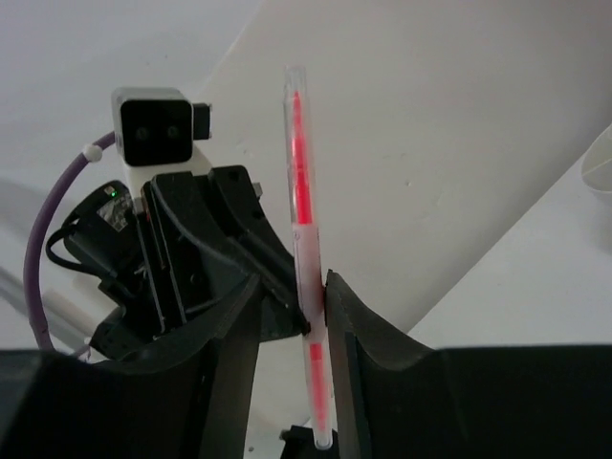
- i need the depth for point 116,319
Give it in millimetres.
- I'd estimate 303 millimetres.
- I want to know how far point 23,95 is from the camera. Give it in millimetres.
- Estimated at 665 millimetres.
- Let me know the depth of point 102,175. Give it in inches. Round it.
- About 27 inches from the camera.
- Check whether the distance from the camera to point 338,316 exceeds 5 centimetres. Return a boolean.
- True
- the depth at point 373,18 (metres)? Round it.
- Point 373,18 sits about 0.60 metres away.
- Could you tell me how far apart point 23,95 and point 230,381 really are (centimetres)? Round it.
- Around 80 centimetres.
